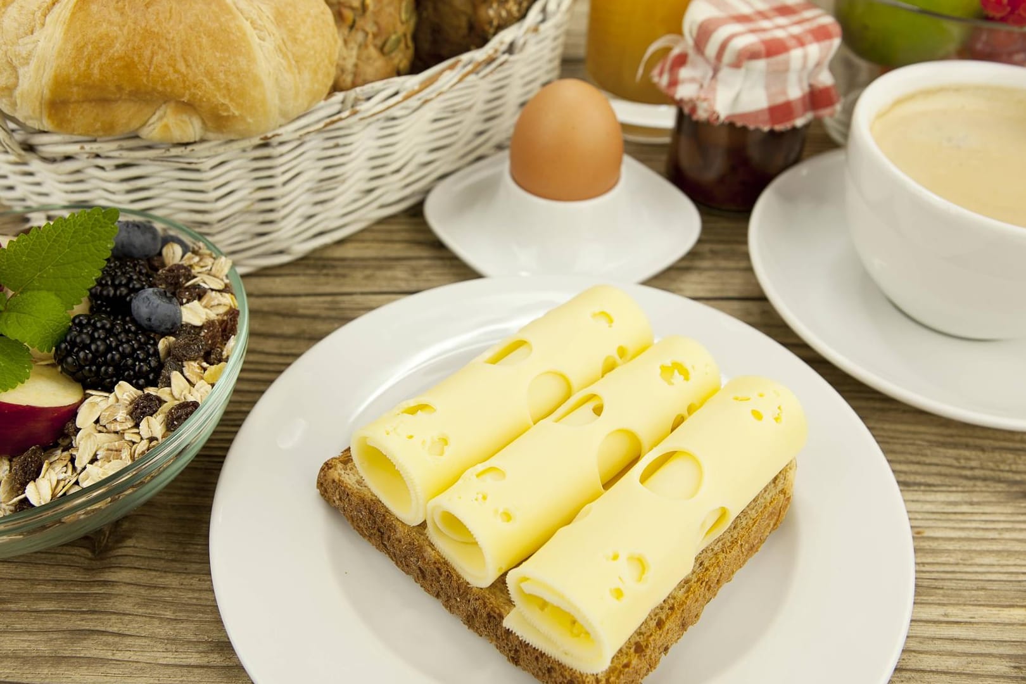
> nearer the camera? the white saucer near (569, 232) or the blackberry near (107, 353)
the blackberry
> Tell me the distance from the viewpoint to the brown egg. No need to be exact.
about 48 cm
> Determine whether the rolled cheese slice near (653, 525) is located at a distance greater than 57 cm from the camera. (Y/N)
N
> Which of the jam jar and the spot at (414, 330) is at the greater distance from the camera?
the jam jar
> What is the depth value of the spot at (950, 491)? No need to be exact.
about 42 cm
